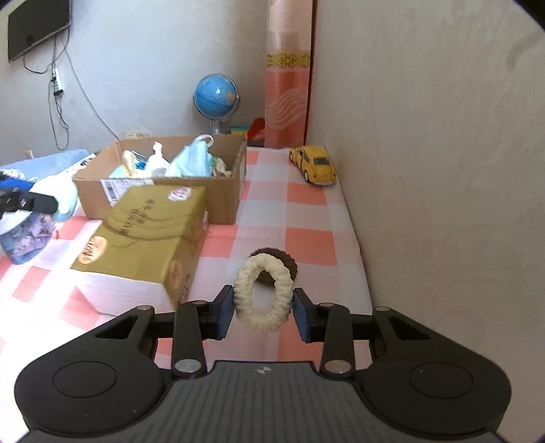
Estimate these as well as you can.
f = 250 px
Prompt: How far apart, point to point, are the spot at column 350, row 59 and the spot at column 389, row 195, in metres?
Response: Estimated: 0.256 m.

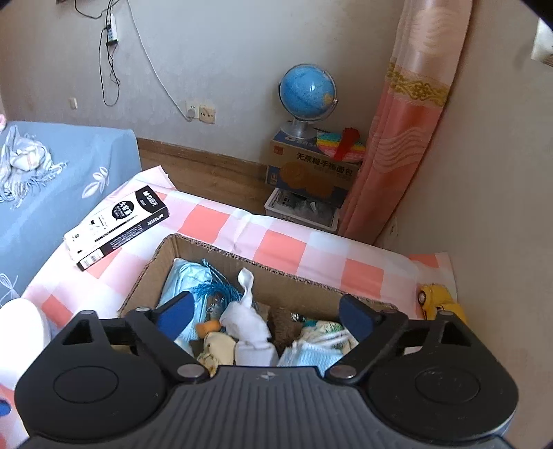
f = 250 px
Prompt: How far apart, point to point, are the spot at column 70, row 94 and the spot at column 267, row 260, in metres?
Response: Estimated: 1.968 m.

